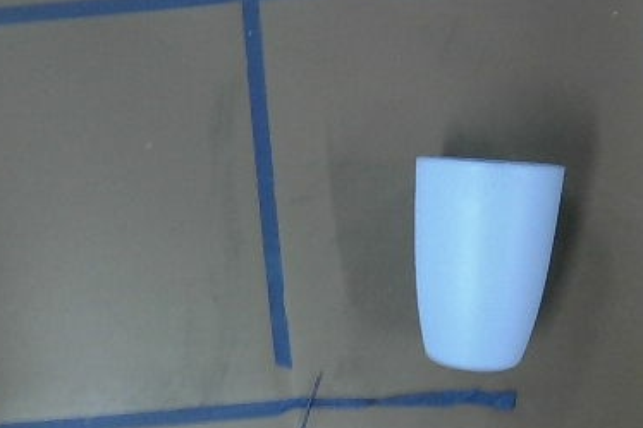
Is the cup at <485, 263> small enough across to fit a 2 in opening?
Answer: no
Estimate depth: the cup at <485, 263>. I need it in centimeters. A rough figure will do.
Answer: 40 cm
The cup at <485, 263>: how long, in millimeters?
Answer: 108 mm
